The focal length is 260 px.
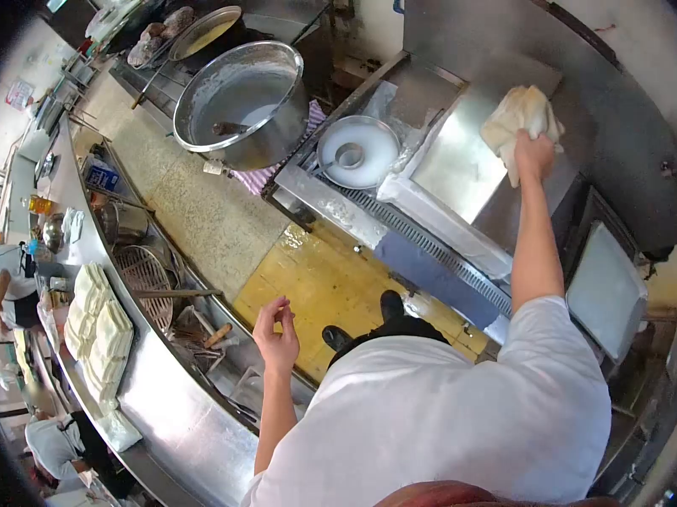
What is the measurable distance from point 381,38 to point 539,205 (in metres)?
1.416

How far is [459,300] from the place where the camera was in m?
0.661

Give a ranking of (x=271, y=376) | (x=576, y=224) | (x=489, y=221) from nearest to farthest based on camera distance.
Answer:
(x=271, y=376) → (x=489, y=221) → (x=576, y=224)

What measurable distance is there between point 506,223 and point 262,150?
676 millimetres

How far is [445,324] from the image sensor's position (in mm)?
1398

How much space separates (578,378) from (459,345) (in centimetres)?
134.9

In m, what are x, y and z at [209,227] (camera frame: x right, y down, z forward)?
(-0.896, -0.177, 1.645)

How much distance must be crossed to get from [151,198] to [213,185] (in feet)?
2.241

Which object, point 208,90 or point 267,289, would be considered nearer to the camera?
point 208,90

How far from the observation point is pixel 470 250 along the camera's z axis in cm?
64.2

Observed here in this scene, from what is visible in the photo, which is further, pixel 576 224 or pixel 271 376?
pixel 576 224

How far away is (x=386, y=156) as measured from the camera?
0.705 meters

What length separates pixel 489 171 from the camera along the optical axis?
89.4cm

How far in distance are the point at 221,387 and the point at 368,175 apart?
1393 mm

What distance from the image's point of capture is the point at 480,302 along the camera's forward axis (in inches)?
25.66

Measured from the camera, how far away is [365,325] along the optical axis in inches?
55.55

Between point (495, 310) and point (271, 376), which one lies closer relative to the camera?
point (271, 376)

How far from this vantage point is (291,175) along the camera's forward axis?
744mm

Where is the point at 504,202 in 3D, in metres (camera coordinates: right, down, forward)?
(0.362, -0.113, 0.480)

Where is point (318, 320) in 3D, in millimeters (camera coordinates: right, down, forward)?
(-116, 386, 1471)

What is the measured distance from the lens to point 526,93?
0.375m

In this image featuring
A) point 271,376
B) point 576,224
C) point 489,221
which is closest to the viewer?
point 271,376

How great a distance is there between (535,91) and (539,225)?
314mm
